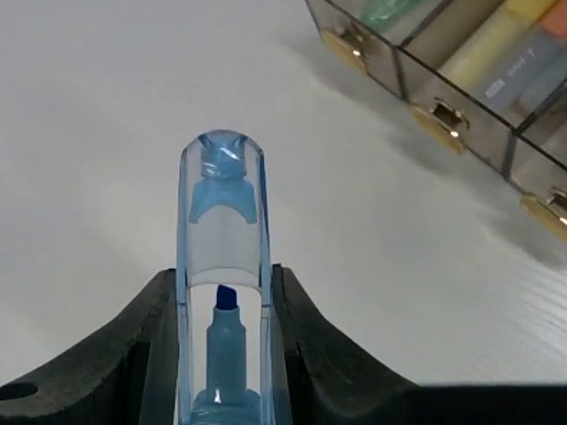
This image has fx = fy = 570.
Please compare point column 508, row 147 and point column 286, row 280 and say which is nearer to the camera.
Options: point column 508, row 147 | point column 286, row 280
point column 286, row 280
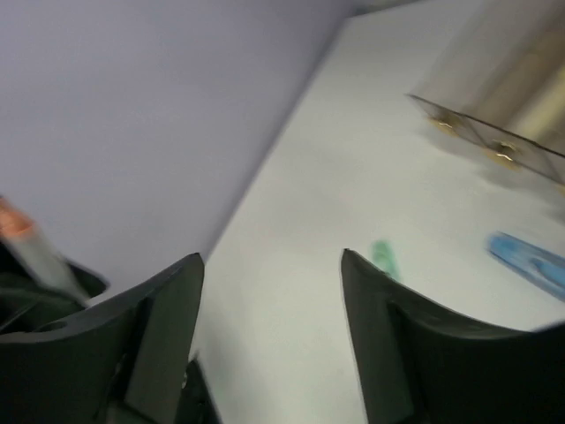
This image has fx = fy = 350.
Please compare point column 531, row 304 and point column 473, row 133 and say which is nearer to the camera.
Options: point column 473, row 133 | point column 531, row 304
point column 531, row 304
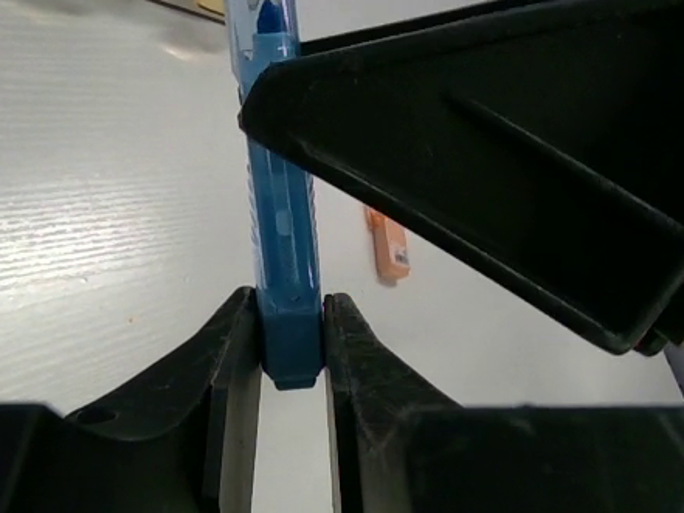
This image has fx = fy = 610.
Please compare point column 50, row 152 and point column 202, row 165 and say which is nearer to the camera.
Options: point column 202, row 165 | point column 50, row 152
point column 50, row 152
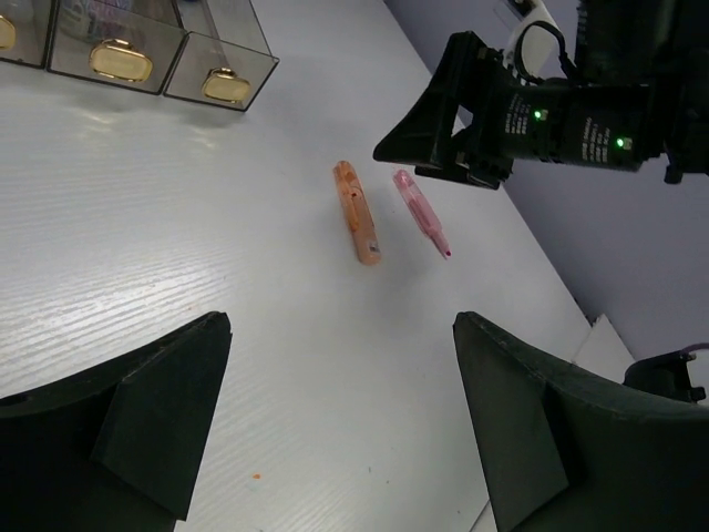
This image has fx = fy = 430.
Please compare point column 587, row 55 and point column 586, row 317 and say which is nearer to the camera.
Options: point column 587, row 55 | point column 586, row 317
point column 587, row 55
